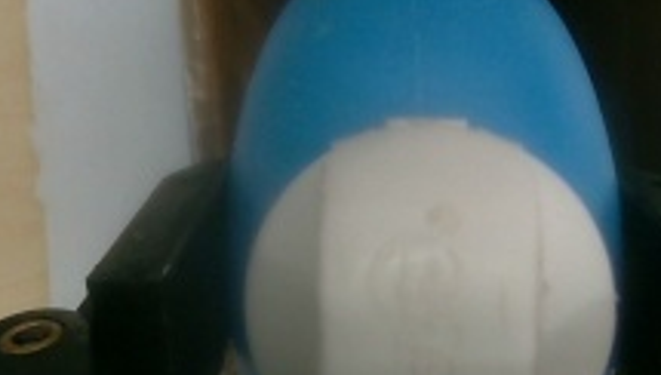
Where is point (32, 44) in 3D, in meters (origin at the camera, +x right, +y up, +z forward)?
(-0.142, 0.068, 0.322)

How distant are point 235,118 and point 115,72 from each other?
18.9 centimetres

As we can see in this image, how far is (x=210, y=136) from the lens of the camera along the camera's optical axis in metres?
0.14

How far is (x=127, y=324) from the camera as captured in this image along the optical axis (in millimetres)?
72

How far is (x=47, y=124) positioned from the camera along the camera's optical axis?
322 mm

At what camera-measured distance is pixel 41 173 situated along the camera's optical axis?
0.32 metres

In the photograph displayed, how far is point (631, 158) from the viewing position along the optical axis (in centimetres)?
14.8

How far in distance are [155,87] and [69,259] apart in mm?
92

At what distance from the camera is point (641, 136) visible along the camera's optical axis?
0.14 meters

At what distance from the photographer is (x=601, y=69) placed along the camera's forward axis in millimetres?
160

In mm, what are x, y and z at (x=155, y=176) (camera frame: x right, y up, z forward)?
(-80, 5, 310)

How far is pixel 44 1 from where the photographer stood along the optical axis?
1.047 ft

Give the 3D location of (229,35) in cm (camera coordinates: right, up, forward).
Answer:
(-2.2, 3.4, 15.0)

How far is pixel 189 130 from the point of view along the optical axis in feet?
1.01
